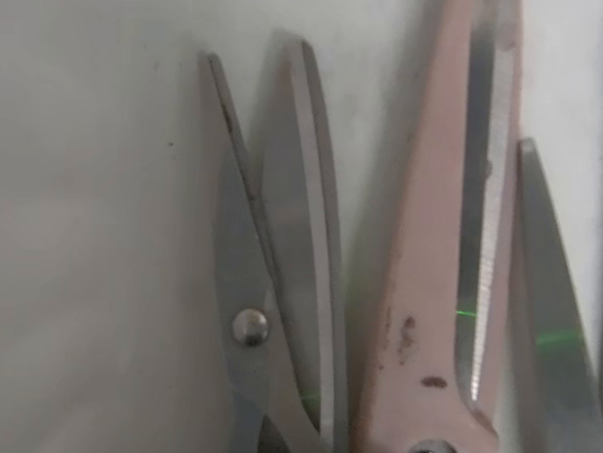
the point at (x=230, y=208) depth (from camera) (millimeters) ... 85
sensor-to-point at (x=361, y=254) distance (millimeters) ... 92
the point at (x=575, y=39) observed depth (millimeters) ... 92
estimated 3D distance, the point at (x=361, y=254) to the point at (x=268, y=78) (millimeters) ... 31
